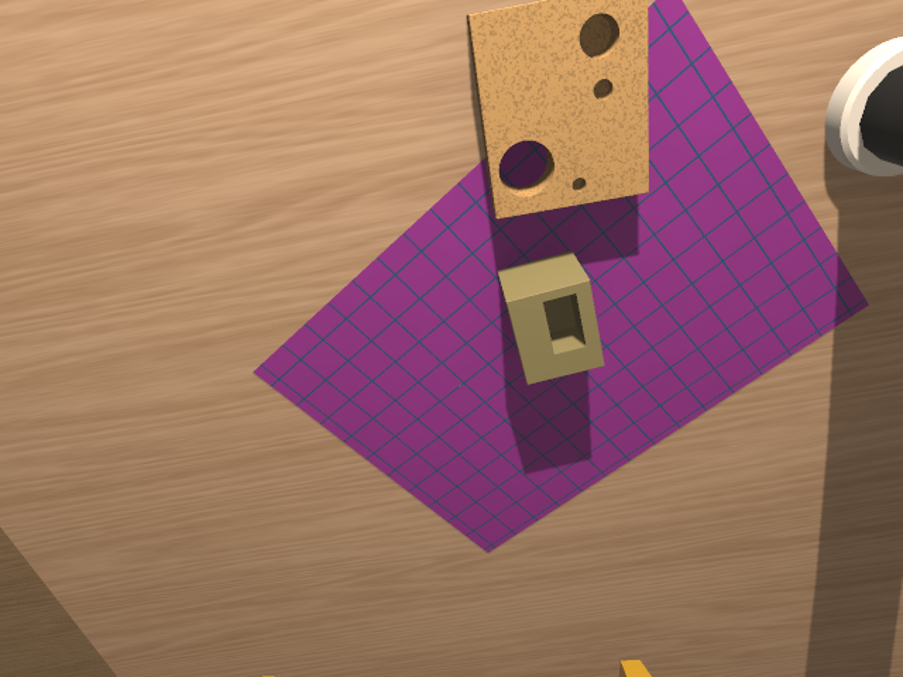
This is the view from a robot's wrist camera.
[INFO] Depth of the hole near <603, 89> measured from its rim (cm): 1.0
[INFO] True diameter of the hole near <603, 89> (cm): 1.3
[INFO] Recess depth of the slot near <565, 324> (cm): 3.3
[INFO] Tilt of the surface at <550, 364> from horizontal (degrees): 0
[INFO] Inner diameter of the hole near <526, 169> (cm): 3.8
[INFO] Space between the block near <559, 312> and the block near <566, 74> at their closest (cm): 4.4
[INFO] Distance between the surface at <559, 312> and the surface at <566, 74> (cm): 16.9
